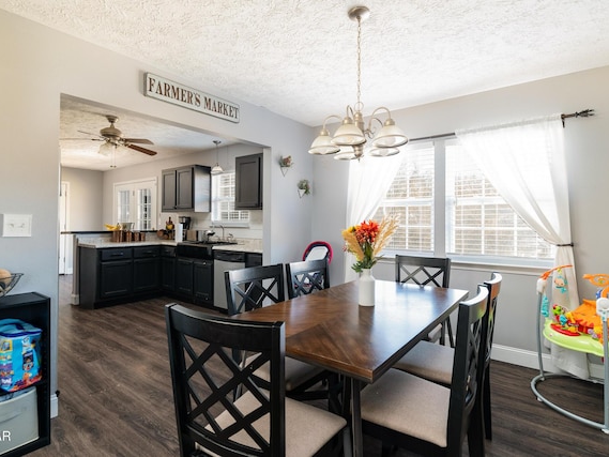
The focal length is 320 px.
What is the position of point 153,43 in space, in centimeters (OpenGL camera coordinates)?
(-110, 135, -231)

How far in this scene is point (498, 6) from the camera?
1.90 metres

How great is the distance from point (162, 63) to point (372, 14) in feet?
5.60

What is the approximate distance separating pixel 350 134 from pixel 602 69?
2467 mm

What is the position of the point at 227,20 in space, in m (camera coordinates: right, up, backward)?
(-0.50, 1.35, -2.05)

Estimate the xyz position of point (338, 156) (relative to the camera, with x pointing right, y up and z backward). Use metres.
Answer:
(0.25, 0.51, -2.26)

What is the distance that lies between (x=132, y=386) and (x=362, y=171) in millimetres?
3091

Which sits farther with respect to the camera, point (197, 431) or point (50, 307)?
point (50, 307)

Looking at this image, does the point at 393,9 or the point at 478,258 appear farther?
the point at 478,258

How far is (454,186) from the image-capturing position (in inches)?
130

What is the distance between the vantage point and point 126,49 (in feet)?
7.80

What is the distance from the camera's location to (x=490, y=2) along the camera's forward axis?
6.11 feet

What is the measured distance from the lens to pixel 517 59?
250 centimetres

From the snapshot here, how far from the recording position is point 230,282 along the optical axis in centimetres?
191

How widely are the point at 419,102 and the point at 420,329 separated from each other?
2743mm

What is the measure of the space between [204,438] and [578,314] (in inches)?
107

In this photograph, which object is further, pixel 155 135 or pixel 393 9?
pixel 155 135

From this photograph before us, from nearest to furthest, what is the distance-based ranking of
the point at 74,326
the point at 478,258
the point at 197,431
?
the point at 197,431 < the point at 478,258 < the point at 74,326

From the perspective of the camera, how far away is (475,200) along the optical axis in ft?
10.5

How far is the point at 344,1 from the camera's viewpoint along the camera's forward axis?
186 centimetres

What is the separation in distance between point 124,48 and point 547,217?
3723mm

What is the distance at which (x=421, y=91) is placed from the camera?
3132 millimetres

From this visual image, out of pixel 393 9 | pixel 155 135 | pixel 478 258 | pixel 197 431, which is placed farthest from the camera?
pixel 155 135
